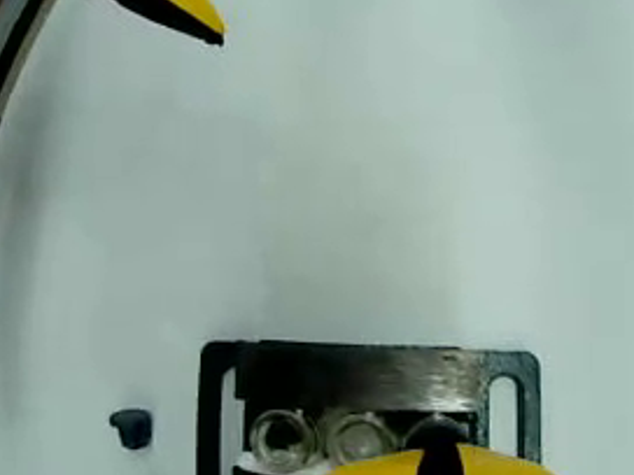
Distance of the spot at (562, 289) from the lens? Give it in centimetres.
18.7 cm from the camera.

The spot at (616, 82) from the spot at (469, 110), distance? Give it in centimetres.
8.4 cm

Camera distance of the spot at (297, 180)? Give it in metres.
0.223 m.

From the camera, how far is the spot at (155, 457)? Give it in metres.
Maybe 0.194 m.

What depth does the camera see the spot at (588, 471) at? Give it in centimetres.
Its depth is about 16.2 cm.

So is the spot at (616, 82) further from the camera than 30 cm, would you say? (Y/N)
N

